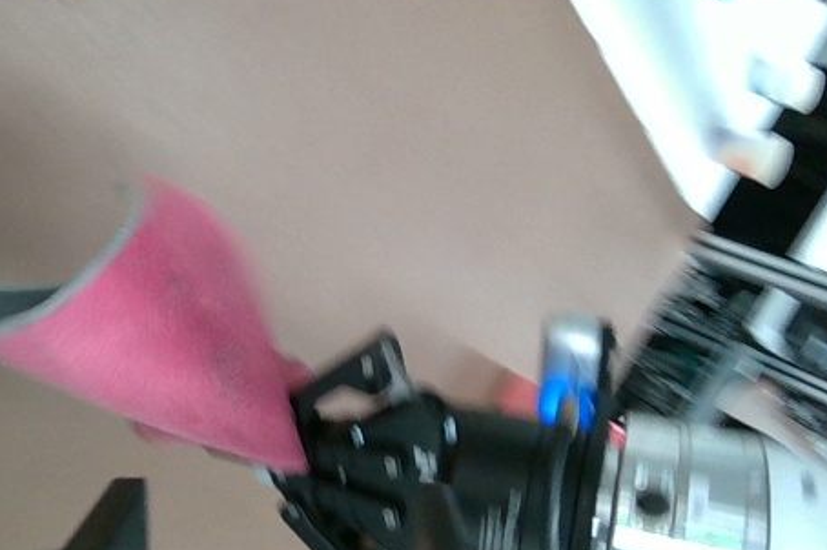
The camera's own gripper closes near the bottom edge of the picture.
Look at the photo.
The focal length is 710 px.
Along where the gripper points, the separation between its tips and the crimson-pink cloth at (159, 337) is 3.7 in.
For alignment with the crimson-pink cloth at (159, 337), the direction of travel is left.
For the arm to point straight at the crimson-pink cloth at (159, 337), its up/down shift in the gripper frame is 1.2 in up.
